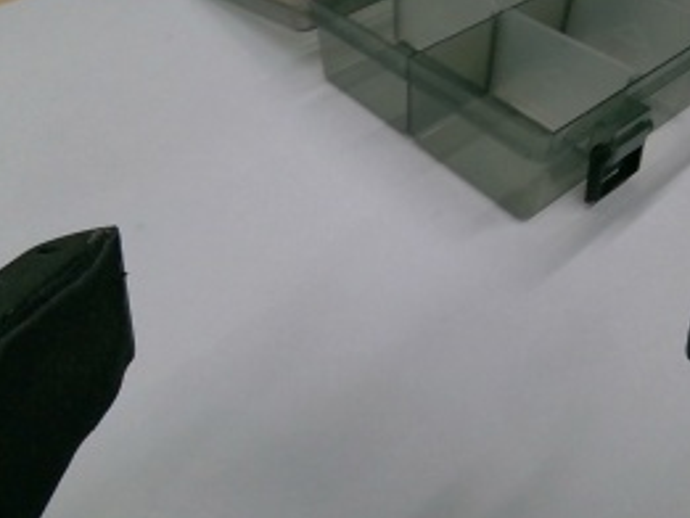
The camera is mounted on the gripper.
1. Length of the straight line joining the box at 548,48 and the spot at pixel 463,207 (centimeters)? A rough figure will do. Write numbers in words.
seven centimetres
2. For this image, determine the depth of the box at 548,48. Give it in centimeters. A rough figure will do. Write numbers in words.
twenty-one centimetres
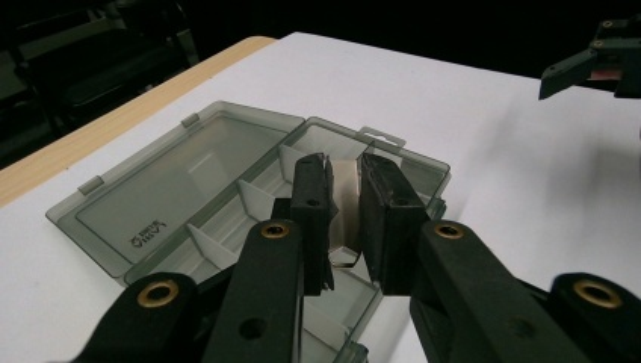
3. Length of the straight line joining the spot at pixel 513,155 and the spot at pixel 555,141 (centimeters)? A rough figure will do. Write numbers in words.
five centimetres
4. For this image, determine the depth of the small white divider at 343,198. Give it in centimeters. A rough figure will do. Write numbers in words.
ten centimetres
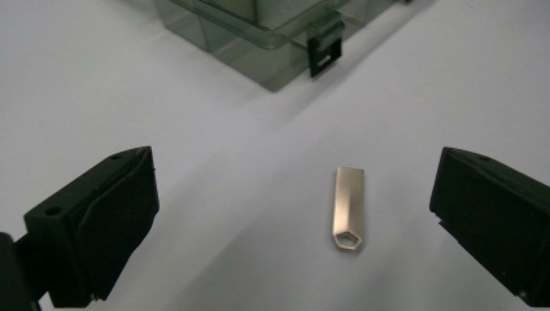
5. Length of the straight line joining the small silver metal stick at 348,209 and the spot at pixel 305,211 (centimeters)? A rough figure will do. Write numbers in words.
two centimetres
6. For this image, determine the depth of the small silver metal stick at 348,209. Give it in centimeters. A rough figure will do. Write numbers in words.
twelve centimetres
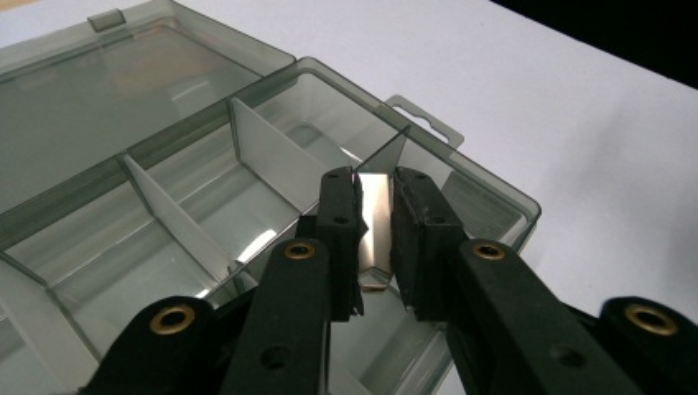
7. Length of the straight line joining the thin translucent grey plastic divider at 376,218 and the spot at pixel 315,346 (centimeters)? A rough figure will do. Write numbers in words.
five centimetres
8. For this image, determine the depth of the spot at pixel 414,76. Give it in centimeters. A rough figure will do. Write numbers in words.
twenty-five centimetres
